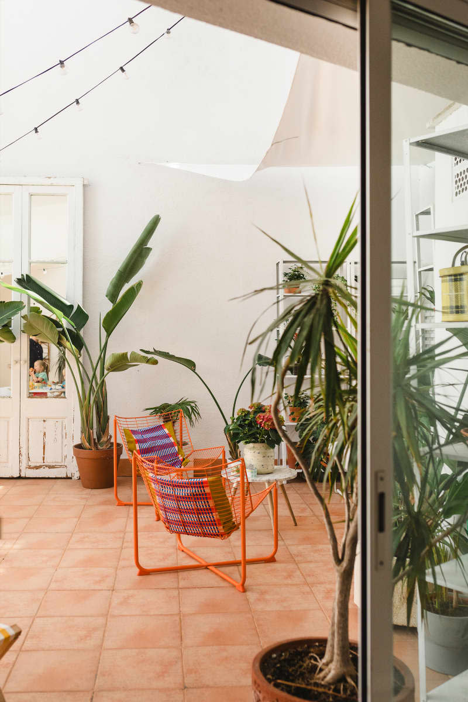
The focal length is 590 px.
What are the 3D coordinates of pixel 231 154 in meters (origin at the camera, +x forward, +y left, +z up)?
(6.29, 0.03, 2.09)

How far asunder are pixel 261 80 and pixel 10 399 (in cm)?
418

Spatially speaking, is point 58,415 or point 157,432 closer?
point 157,432

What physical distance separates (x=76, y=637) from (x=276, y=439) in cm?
189

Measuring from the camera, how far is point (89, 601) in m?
3.18

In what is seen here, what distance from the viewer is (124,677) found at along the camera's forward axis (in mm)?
2461

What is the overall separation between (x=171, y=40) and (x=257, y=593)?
5.31m

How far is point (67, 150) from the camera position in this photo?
6.07m

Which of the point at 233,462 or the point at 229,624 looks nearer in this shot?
the point at 229,624

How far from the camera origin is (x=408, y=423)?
62.7 inches

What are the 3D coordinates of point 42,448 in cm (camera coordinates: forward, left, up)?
(596, 192, -98)

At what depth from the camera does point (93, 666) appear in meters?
2.54

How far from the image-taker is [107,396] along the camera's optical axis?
619 centimetres

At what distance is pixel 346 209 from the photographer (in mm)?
6453

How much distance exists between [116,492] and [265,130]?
13.1 ft

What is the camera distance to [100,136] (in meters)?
6.12

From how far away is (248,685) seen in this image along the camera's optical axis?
2.41m

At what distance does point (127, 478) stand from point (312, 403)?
4.36 metres

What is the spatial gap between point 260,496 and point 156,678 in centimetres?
135

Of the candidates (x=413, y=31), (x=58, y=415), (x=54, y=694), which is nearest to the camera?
(x=413, y=31)

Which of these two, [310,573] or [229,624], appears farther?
[310,573]

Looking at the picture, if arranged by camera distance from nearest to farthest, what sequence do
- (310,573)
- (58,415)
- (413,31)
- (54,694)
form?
(413,31)
(54,694)
(310,573)
(58,415)

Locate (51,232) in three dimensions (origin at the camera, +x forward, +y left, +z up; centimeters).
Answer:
(602, 186, 120)
